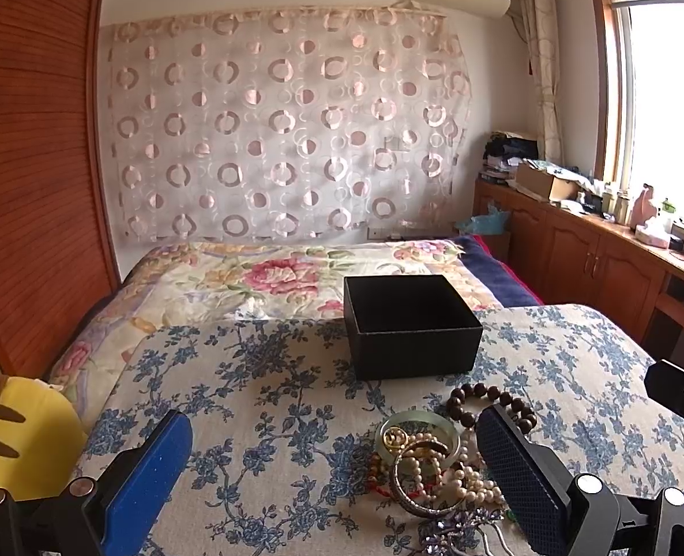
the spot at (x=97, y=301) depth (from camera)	104.4 cm.
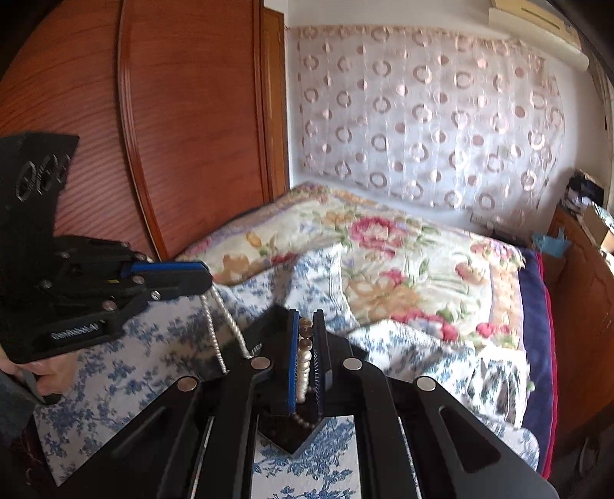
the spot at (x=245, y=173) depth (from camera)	115.4 cm.
